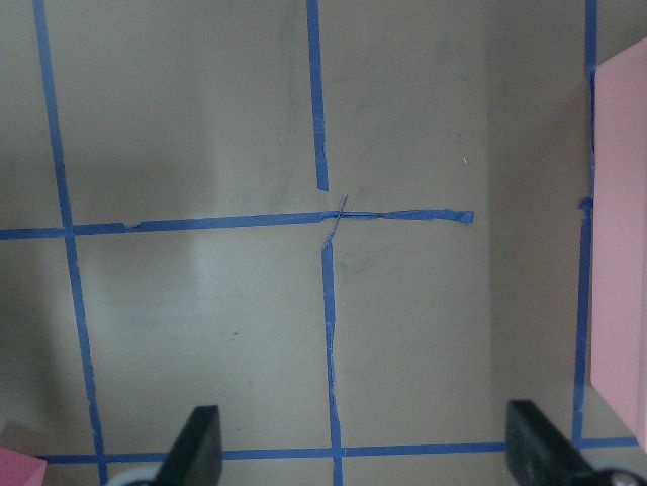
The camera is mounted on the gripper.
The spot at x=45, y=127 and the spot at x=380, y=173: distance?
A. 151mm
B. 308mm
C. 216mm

B.

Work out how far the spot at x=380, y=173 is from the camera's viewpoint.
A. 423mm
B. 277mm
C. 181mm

A.

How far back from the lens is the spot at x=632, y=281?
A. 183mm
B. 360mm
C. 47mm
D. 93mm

B.

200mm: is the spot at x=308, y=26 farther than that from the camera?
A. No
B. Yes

B.

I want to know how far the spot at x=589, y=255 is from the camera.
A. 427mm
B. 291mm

A.

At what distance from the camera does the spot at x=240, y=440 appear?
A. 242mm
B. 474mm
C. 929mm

B.

